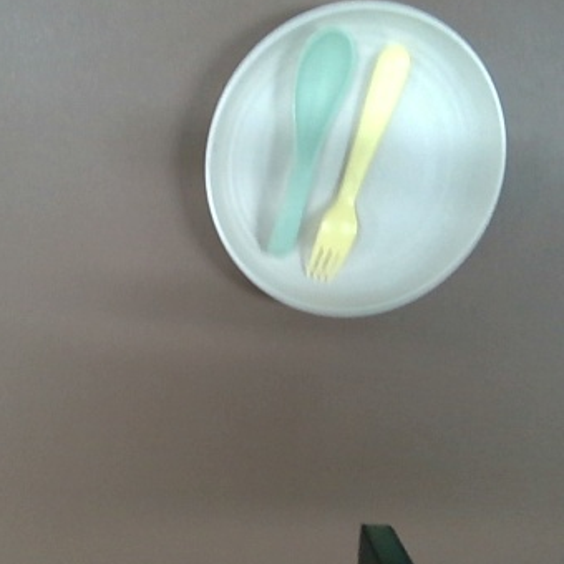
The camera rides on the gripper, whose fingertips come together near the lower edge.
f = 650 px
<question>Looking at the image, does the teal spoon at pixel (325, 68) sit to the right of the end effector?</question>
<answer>Yes</answer>
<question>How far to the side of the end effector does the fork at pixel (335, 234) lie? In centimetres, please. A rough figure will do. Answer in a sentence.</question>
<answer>The arm's lateral step to align the jaws with the fork at pixel (335, 234) is 10 centimetres to the right.</answer>
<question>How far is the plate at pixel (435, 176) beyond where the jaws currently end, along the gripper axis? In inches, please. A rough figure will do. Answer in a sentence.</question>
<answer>Moving straight along its axis, the tool tip reaches the level of the plate at pixel (435, 176) after 12 inches.</answer>
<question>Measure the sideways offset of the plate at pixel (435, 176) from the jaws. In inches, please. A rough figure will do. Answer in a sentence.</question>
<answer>Seen from the wrist camera, the plate at pixel (435, 176) is offset from the fingertips by 7 inches to the right.</answer>
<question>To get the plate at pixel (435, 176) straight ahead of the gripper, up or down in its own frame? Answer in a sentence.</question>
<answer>For pointing at the plate at pixel (435, 176), the required vertical shift in the gripper's frame is up.</answer>
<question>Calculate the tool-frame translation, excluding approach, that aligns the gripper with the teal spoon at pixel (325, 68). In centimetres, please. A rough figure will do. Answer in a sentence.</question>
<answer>Aligning the claw with the teal spoon at pixel (325, 68) in the tool frame takes 8 centimetres to the right and 20 centimetres up.</answer>
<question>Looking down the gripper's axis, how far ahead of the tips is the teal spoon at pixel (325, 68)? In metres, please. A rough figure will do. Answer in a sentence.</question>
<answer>Along the tool axis, the teal spoon at pixel (325, 68) sits beyond the tool tip by 0.26 metres.</answer>
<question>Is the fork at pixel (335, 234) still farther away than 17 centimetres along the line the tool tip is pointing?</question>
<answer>Yes</answer>
